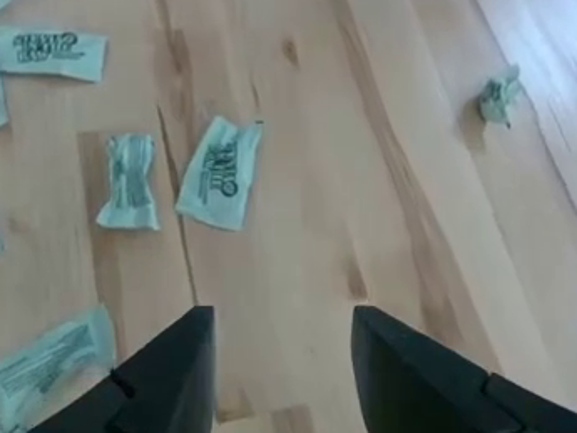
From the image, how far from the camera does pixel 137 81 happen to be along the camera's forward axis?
0.970 ft

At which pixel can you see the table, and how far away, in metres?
(281, 328), 0.260 metres

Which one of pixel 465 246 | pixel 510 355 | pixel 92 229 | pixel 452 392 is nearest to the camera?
pixel 452 392

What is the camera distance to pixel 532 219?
0.32 metres

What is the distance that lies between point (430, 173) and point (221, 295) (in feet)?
0.46

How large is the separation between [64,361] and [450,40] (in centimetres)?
30.0

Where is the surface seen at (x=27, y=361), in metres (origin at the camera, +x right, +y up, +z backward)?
(-0.113, -0.063, -0.224)

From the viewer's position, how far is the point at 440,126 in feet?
1.09

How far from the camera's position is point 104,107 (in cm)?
28.4

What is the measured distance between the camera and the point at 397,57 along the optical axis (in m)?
0.35

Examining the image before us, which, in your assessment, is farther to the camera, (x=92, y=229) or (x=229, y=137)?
(x=229, y=137)

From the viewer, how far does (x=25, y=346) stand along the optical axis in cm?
22.8

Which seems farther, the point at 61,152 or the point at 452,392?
the point at 61,152

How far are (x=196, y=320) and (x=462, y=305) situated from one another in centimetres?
22.0

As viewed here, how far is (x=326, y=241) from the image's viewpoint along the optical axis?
284 millimetres

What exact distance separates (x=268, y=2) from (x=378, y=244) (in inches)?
6.53

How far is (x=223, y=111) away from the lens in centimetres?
30.1

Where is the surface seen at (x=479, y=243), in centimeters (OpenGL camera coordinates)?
(10.4, -1.5, -30.6)
